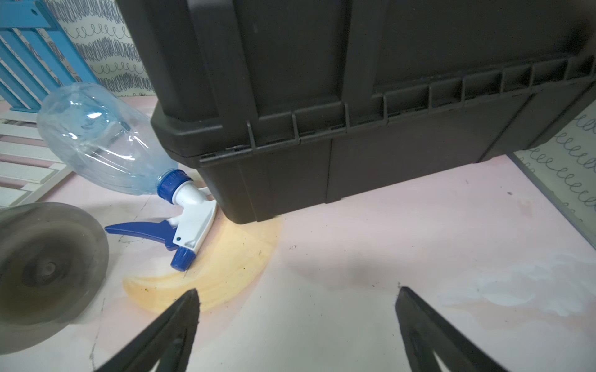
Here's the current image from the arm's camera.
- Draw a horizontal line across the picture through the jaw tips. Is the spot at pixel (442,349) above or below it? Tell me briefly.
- The spot at pixel (442,349) appears below the jaw tips in the picture.
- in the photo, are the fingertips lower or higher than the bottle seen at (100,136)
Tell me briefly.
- The fingertips are lower in the photo.
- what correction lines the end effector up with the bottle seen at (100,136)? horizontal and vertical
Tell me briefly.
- The move is 18.3 cm left and 3.7 cm up.
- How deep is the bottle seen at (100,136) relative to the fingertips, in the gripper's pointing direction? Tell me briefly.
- Roughly 12.7 cm.
